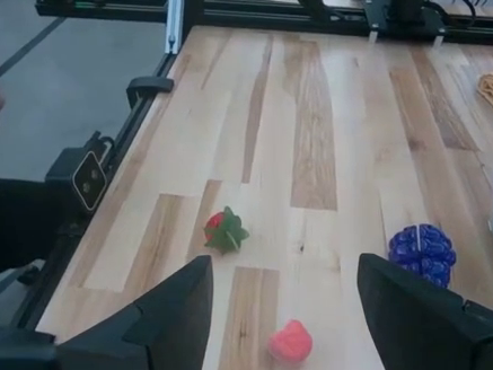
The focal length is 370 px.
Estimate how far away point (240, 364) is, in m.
0.26
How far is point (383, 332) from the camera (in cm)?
8.9
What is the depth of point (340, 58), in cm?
57.2
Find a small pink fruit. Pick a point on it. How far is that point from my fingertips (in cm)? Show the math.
Where the fingertips would meet: at (287, 268), depth ≈ 10.9 cm
Small pink fruit: at (291, 342), depth ≈ 24.7 cm
Forward = object depth - fingertip depth = 24.7 - 10.9 = 13.8 cm
Right of the fingertips ≈ 1.6 cm
Down from the fingertips ≈ 7.3 cm
Distance = sqrt(forward^2 + right^2 + down^2) = sqrt(13.8^2 + 1.6^2 + 7.3^2) = 15.7 cm
